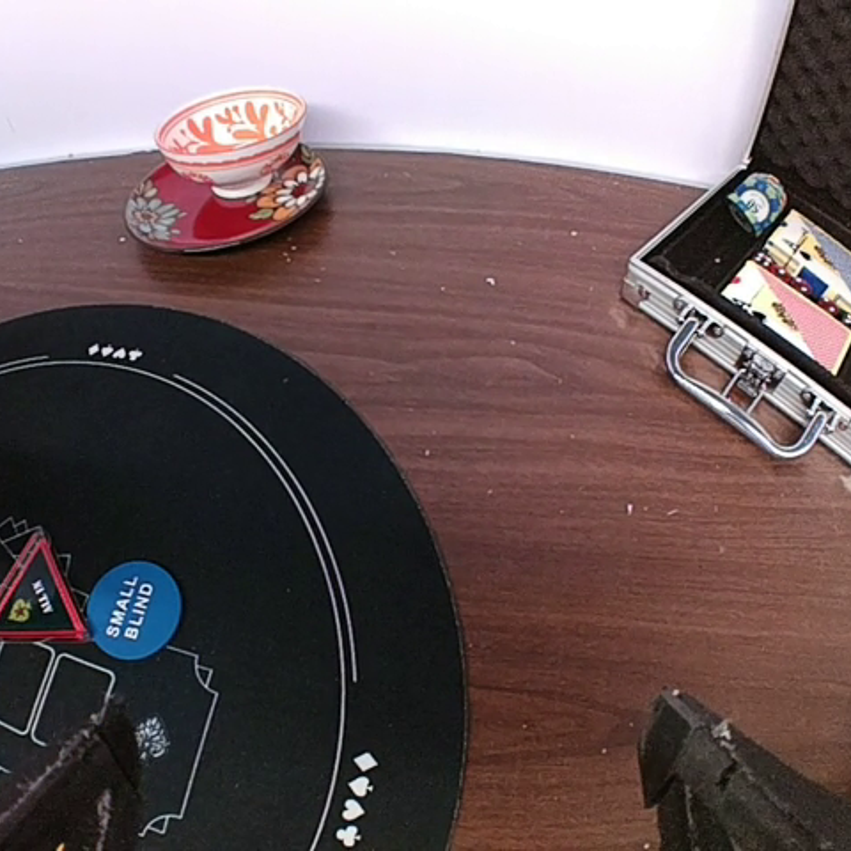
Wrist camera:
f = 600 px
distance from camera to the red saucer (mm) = 424
